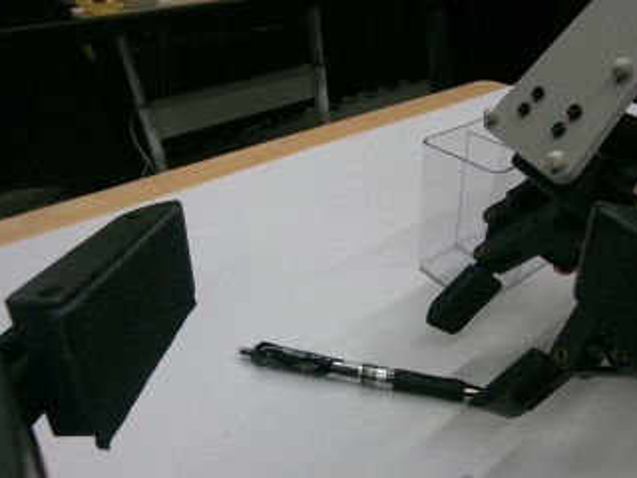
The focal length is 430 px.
Query: Looking at this photo, what's the depth of the black pen at <361, 371>? [inches]
Result: I'd estimate 10 inches.
Query: Which one is closer to the lens, the surface at <289, 112> or the surface at <301, 301>, in this image?
Result: I'd say the surface at <301, 301>.
Query: Can you tell how far the surface at <528, 431> is from the camera? [inches]
Result: I'd estimate 8 inches.
Query: Depth of the surface at <124, 130> from the viewer? [inches]
Result: 73 inches.
Query: Is the surface at <267, 315> further away from the camera than the surface at <632, 309>?
Result: Yes
